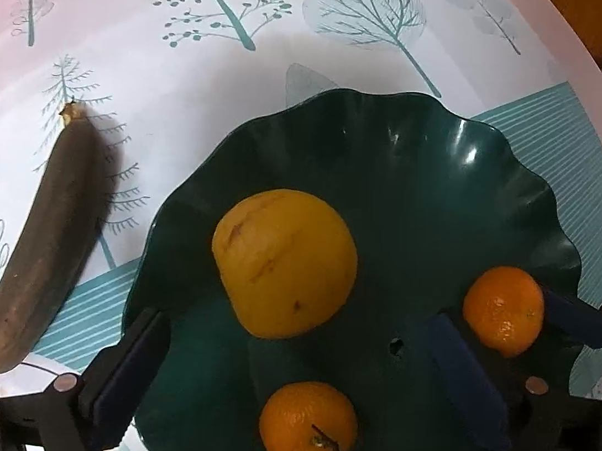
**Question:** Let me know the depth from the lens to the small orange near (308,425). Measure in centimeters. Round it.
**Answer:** 11 centimeters

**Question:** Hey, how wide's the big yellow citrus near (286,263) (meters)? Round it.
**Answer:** 0.05 meters

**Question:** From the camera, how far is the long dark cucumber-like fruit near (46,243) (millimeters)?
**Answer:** 115 millimeters

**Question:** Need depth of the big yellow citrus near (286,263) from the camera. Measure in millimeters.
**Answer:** 102 millimeters

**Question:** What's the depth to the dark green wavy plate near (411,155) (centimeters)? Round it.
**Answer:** 16 centimeters

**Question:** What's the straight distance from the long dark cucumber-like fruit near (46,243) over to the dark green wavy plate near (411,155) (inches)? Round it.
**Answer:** 7 inches

